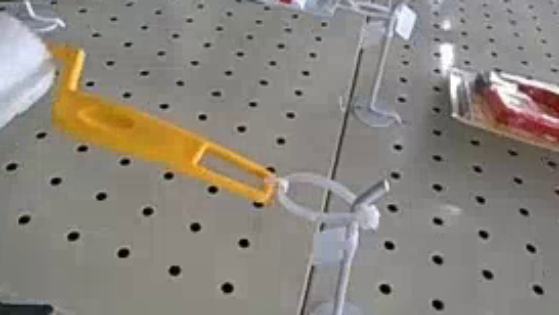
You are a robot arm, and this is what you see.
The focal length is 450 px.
Depth reading at the yellow handle located at 150,138?
Answer: 17 cm
The spot at 97,131 is how far from the camera?
Answer: 17 cm
which is nearer, the spot at 125,158 or the spot at 48,281
Answer: The spot at 48,281
Who is nearer to the camera, the spot at 328,48 or the spot at 148,207?
Answer: The spot at 148,207
How much distance lies between the yellow handle located at 150,138 and the spot at 48,281, point to point?
Answer: 11 cm
